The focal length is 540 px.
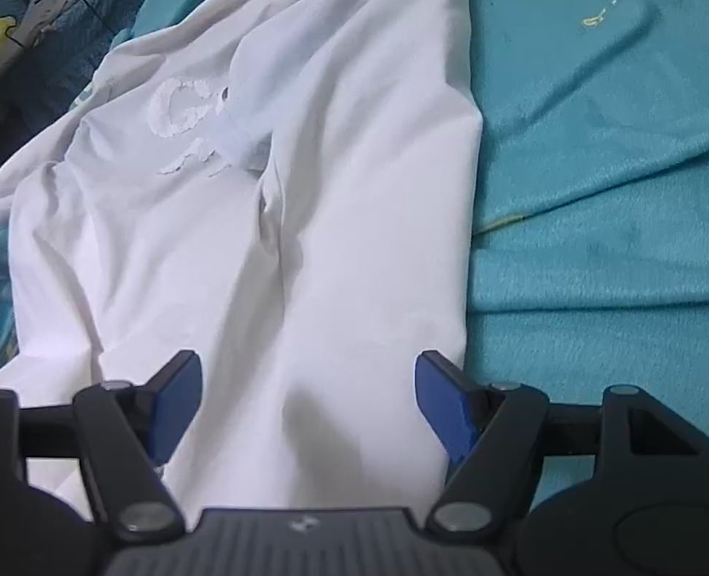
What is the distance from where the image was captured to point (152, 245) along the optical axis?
28.5 cm

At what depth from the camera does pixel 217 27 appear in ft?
1.353

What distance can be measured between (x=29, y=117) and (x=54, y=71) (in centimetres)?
13.3

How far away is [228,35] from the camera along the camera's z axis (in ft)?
1.248

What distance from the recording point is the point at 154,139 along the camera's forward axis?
13.67 inches

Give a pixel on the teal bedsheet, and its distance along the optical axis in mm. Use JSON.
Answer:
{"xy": [660, 132], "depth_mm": 204}

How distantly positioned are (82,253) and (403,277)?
203 mm

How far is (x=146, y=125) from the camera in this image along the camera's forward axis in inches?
14.11

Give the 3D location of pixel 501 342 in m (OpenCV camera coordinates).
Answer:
(0.053, 0.020, 0.190)

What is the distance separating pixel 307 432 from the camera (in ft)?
0.608

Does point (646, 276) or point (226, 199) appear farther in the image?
point (226, 199)

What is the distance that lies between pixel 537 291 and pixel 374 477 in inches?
3.39

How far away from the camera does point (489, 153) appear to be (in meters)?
0.235

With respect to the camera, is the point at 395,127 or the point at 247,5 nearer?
the point at 395,127

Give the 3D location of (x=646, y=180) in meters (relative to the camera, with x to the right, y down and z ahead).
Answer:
(0.123, -0.042, 0.200)

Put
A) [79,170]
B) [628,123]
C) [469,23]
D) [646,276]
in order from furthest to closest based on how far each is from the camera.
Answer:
[79,170]
[469,23]
[628,123]
[646,276]

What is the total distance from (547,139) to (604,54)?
0.232ft

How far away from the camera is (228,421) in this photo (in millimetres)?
204

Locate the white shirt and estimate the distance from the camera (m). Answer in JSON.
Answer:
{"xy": [297, 189], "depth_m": 0.237}
